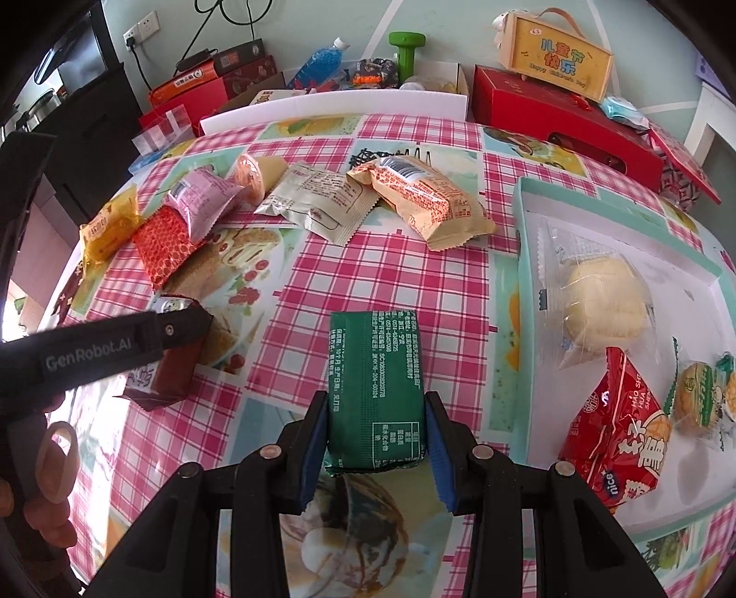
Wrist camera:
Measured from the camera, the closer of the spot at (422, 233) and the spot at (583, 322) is the spot at (583, 322).
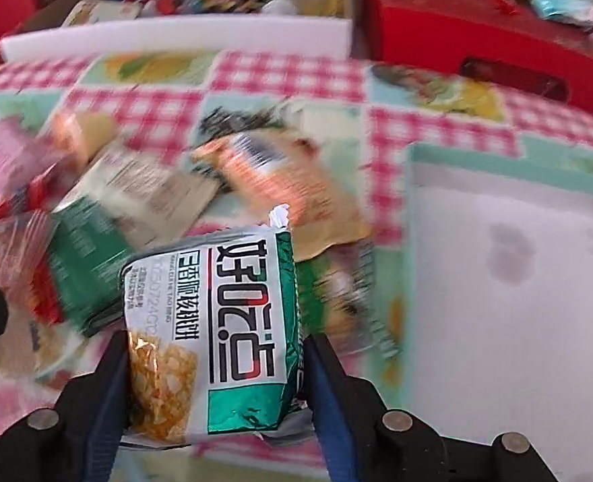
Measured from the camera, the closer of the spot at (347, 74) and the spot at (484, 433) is the spot at (484, 433).
